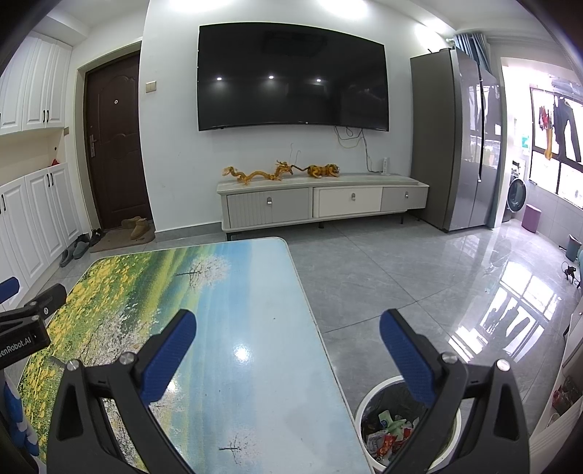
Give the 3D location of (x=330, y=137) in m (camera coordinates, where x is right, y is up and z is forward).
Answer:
(0.336, 0.861, 1.624)

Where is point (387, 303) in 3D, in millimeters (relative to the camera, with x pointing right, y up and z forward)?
(476, -276, 977)

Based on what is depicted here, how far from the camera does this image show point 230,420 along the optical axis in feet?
0.60

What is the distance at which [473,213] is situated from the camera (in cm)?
163.6

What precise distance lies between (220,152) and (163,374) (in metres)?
1.63

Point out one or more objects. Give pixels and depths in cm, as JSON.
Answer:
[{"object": "table", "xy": [255, 292], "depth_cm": 38.7}]

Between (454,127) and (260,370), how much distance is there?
6.756 feet

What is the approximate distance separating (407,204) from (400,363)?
2.00 metres

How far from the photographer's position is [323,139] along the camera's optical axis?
1.61 meters

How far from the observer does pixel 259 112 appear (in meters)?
1.35

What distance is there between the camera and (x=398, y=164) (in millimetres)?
1889

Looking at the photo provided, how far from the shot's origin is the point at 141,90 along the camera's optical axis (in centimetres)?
107.5

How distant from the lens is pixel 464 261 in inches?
49.22

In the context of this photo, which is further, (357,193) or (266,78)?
(357,193)

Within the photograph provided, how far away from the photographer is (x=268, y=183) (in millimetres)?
1468

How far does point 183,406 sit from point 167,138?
1656 mm

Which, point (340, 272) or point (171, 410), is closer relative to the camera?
point (171, 410)

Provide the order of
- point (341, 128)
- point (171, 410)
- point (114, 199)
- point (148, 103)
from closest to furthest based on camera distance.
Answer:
point (171, 410) → point (148, 103) → point (341, 128) → point (114, 199)
